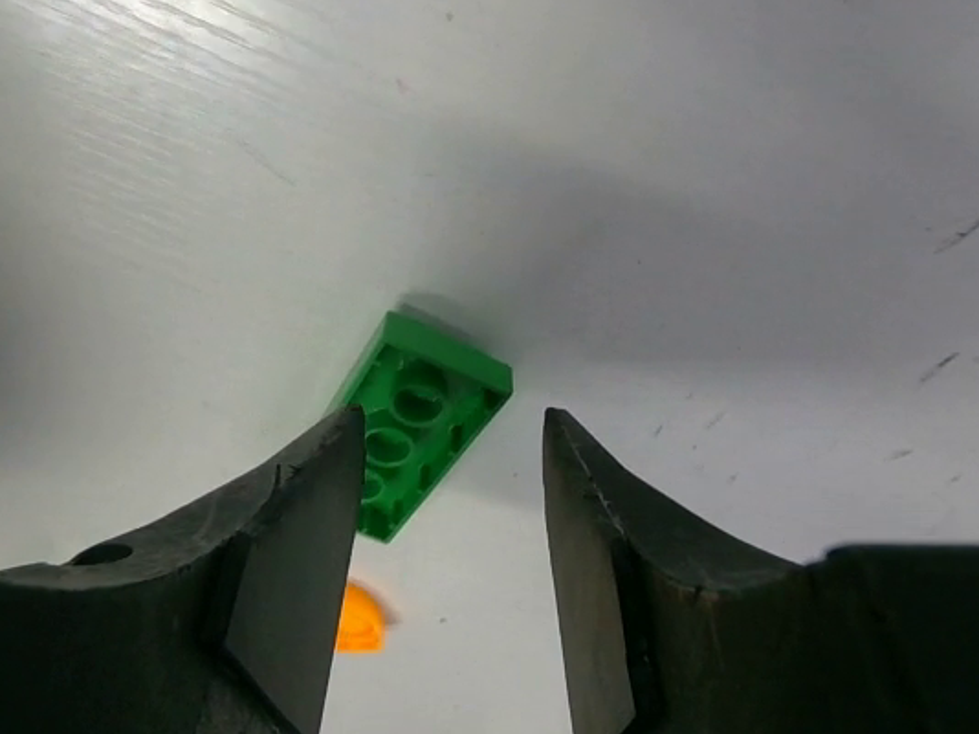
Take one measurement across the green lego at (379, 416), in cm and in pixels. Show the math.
Actual size ≈ 3.1 cm
Edge pixels: (339, 393), (454, 461)
Size in pixels = √((454 − 339)² + (461 − 393)²) = 134 px
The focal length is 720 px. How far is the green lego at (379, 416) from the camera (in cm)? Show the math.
Distance = focal length × actual size ÷ size in pixels = 720 × 3.1 ÷ 134 = 16.7 cm
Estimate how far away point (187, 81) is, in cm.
13.1
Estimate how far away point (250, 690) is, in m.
0.079
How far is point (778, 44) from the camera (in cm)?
12.4
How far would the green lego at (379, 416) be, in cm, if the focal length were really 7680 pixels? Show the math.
Distance = focal length × actual size ÷ size in pixels = 7680 × 3.1 ÷ 134 = 177.7 cm
